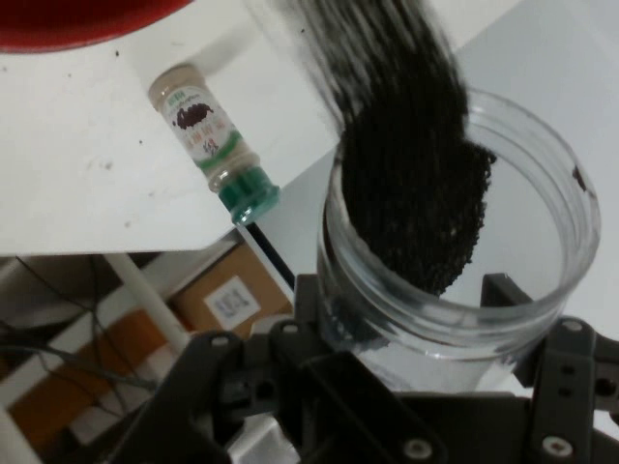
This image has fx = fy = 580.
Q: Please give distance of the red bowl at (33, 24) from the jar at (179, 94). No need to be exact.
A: 7 in
